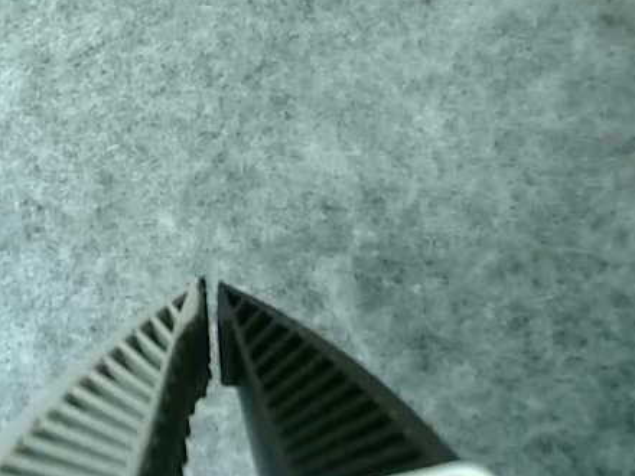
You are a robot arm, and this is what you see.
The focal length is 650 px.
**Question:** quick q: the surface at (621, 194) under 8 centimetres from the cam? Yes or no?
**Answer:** no

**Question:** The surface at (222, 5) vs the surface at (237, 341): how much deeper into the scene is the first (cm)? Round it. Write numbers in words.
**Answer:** seven centimetres

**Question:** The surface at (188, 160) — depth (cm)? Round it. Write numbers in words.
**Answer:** eighteen centimetres

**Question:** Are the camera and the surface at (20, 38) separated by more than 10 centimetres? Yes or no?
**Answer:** yes

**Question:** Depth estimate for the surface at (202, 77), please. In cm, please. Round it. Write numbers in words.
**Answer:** eighteen centimetres

